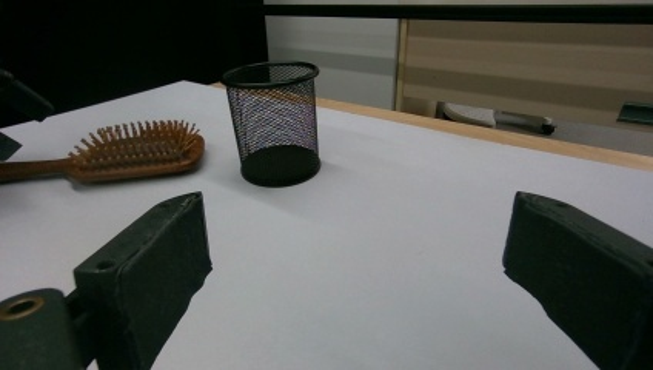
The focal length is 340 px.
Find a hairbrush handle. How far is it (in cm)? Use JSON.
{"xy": [57, 168], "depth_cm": 34.6}
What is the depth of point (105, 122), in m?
0.491
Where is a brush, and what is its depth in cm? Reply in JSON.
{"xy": [154, 148], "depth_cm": 36.2}
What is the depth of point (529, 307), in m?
0.196
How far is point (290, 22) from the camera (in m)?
1.609
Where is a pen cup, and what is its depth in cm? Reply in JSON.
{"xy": [270, 87], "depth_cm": 27.5}
